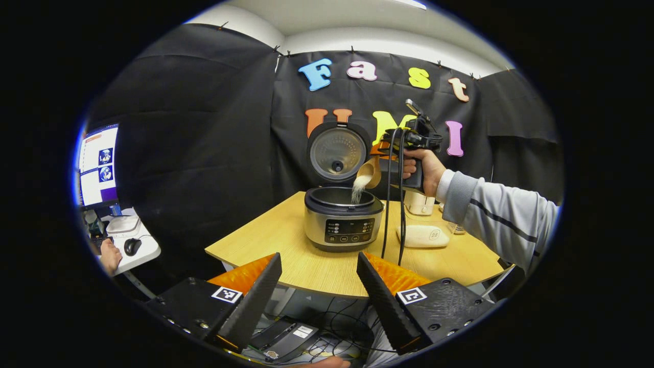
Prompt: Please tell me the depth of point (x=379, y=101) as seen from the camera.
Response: 940 mm.

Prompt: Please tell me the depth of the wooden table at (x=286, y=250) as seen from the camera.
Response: 415 mm.

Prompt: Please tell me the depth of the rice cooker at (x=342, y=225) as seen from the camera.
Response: 379 mm.

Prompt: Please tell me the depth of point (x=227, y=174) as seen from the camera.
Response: 807 mm.

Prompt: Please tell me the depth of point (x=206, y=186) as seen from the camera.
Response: 701 mm.

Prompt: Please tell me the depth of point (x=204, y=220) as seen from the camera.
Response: 694 mm.

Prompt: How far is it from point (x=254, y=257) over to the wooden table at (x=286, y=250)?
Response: 94 mm.

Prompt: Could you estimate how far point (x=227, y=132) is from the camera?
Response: 751 mm.

